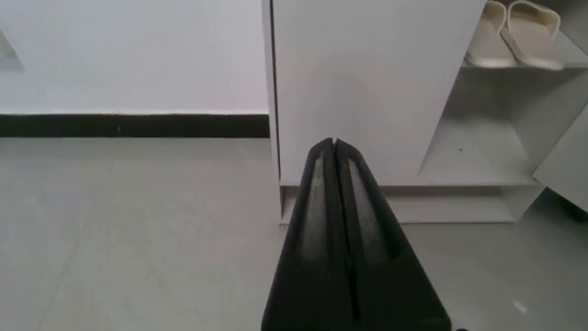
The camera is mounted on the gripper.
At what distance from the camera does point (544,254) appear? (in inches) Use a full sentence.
From where the picture was taken, point (544,254) is about 27.1in away.

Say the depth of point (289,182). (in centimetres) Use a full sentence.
Relative to the camera, point (289,182) sits at a depth of 58.8cm.

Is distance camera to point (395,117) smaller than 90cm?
Yes.

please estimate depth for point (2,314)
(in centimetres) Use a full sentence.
The camera sees point (2,314) at a depth of 60.4cm.

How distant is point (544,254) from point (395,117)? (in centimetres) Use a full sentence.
Point (395,117) and point (544,254) are 48.1cm apart.

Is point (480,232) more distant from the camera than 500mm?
Yes.

